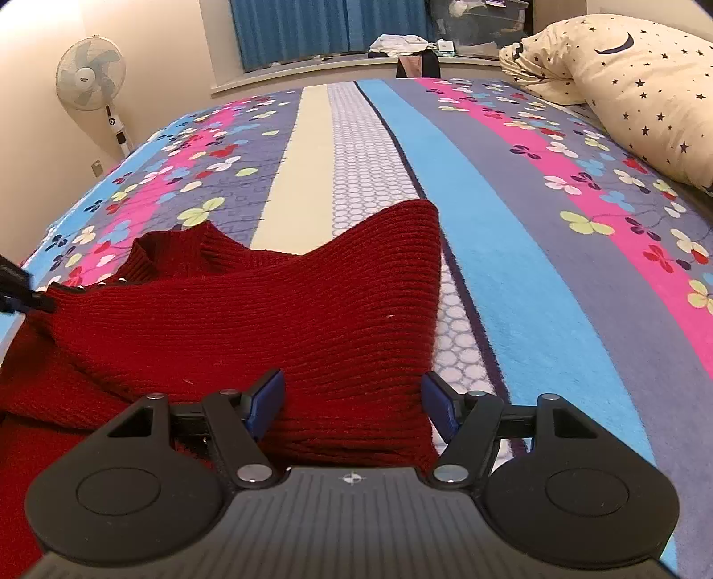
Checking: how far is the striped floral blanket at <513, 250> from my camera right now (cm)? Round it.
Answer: 31
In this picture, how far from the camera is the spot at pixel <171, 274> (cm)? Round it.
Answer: 30
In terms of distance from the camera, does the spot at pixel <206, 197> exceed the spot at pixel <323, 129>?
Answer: no
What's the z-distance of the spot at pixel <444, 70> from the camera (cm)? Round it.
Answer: 151
